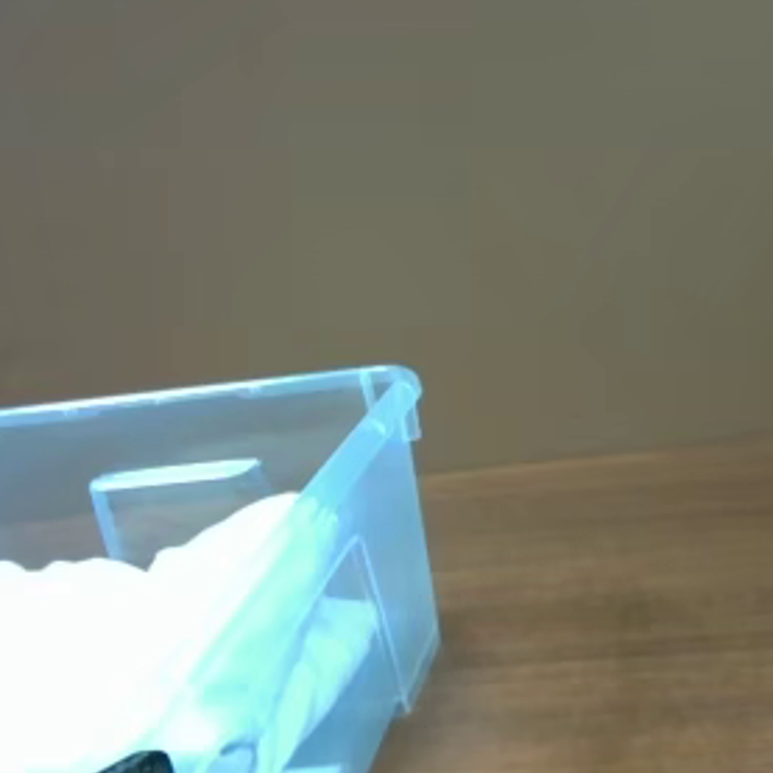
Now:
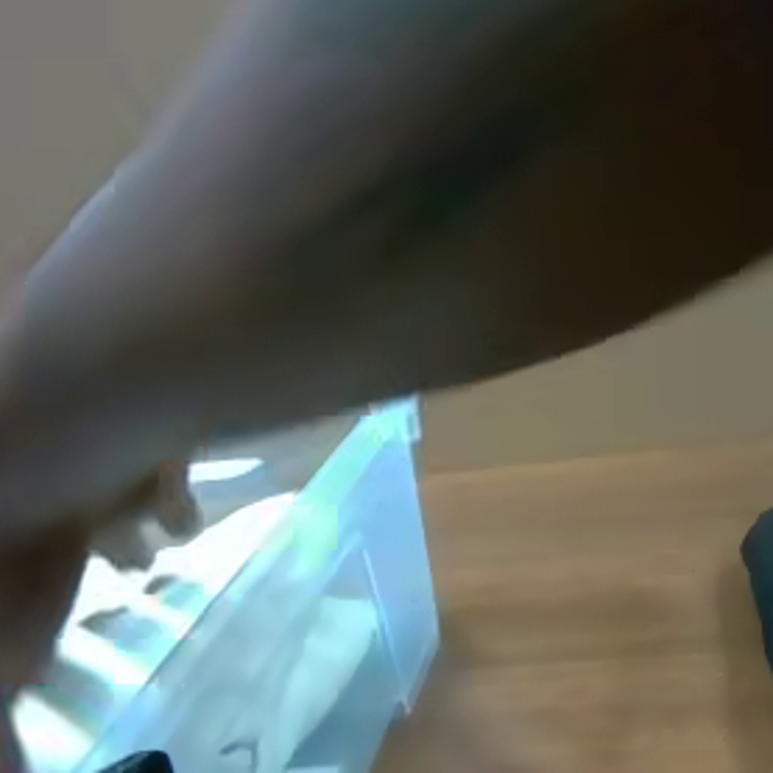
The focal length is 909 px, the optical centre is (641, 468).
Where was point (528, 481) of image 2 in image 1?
[529, 481]
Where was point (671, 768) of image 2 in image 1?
[670, 768]
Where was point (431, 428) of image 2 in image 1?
[431, 428]
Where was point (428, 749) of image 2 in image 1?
[427, 749]
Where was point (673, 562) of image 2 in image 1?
[674, 562]
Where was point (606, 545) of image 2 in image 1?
[607, 545]
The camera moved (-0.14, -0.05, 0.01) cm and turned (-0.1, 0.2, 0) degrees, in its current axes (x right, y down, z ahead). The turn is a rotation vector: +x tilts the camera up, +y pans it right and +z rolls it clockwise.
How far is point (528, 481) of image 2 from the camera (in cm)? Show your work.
In image 1: (529, 481)
Lens distortion: small
Without the rotation = (529, 481) rotated by (0.1, -0.2, 0) degrees = (526, 479)
Shift in x = 526 − 528 = -2 px, too small to triangulate
Estimated depth ≈ 61.1 cm
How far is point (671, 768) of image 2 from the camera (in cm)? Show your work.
In image 1: (670, 768)
Lens distortion: small
Without the rotation = (670, 768) rotated by (0.1, -0.2, 0) degrees = (667, 766)
Shift in x = 667 − 671 = -4 px, too small to triangulate
Estimated depth ≈ 35.6 cm
